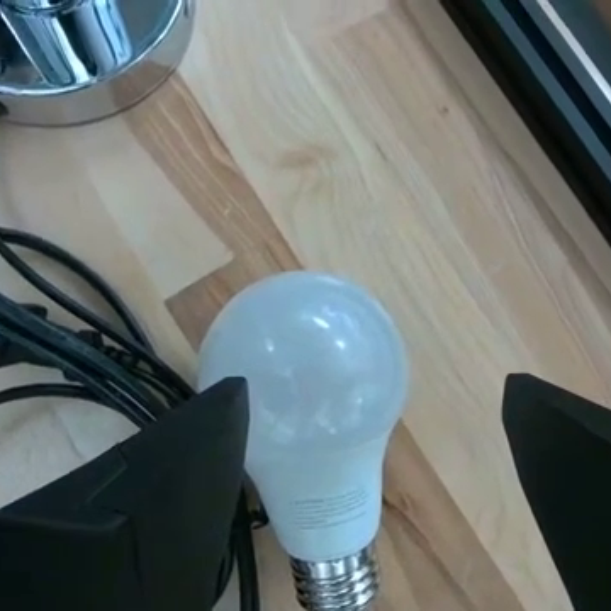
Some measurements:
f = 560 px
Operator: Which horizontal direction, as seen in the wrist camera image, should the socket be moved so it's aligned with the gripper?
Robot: right
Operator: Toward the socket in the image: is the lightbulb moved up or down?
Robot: up
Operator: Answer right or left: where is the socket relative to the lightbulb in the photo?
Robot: left
